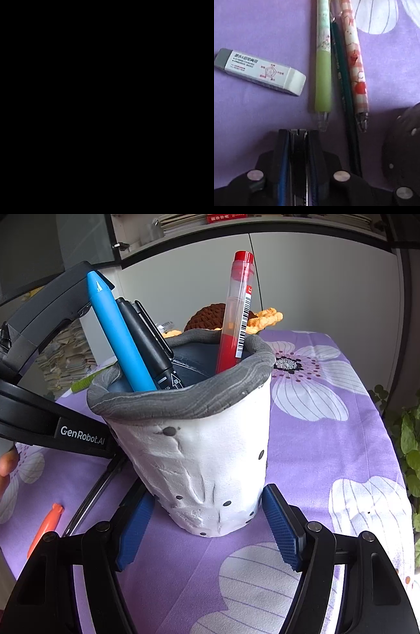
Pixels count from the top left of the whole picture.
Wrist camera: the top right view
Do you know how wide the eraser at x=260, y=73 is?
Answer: 1.6 centimeters
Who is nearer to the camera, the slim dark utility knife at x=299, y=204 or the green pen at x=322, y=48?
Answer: the slim dark utility knife
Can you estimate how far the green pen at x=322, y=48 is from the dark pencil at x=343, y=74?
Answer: 2.4 centimeters
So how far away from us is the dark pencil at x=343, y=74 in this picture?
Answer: 13.9 centimeters
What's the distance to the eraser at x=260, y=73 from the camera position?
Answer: 13.2 centimeters
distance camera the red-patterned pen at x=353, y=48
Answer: 14.1 centimeters
